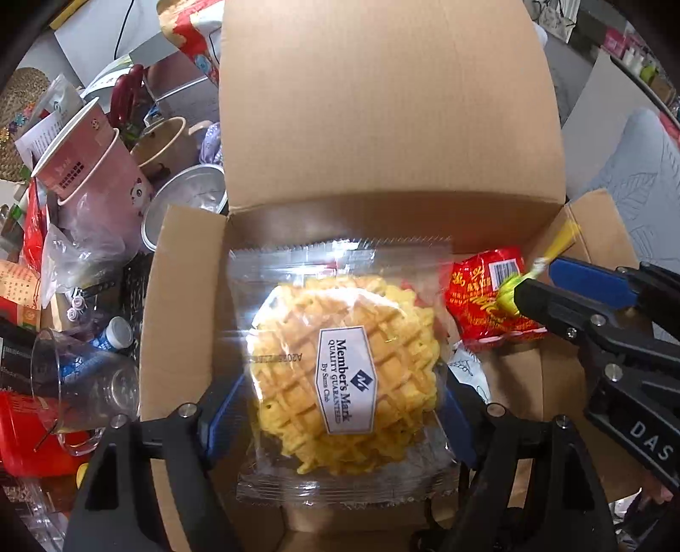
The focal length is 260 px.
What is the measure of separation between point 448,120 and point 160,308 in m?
0.176

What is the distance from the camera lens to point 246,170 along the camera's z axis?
129 millimetres

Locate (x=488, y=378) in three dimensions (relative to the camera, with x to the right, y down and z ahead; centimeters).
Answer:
(12.0, 7.3, 17.6)

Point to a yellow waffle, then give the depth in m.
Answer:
[340,374], 0.092 m

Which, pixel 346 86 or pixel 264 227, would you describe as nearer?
pixel 346 86

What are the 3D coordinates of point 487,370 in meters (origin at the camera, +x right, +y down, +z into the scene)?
(0.119, 0.066, 0.178)

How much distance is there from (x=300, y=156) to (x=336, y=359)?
104 mm

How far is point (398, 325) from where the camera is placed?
97mm

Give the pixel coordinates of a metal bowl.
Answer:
(191, 204)

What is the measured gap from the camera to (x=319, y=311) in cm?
10.0

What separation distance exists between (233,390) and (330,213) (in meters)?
0.110

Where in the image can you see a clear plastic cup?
[85,382]

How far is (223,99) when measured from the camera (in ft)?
0.363

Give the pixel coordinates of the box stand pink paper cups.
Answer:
(97, 158)

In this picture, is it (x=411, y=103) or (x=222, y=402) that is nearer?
(x=222, y=402)

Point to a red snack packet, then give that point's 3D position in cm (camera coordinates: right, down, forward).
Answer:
[480, 305], at (9.8, 1.3, 16.2)

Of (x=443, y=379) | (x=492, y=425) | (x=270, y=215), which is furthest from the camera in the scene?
(x=270, y=215)

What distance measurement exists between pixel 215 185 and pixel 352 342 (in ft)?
0.704

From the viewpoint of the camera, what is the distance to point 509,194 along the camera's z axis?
132 millimetres

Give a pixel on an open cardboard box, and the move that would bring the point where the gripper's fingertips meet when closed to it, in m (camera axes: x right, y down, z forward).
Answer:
(383, 126), offset (0.024, -0.121, -0.011)

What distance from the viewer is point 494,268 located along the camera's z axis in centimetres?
18.8

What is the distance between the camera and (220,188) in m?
0.222

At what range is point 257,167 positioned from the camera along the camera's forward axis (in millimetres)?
129
